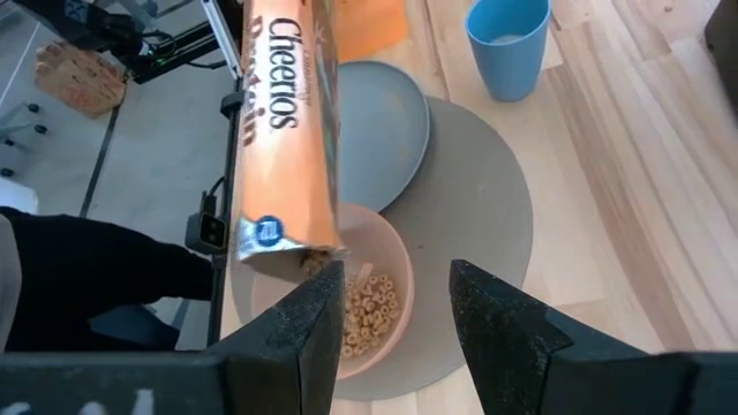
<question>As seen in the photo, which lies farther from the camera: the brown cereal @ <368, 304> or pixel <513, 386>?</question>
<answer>the brown cereal @ <368, 304></answer>
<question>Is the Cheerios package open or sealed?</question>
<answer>Open</answer>
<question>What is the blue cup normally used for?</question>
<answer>Holding drinks</answer>
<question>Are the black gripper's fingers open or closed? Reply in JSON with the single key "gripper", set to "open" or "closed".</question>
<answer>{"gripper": "open"}</answer>
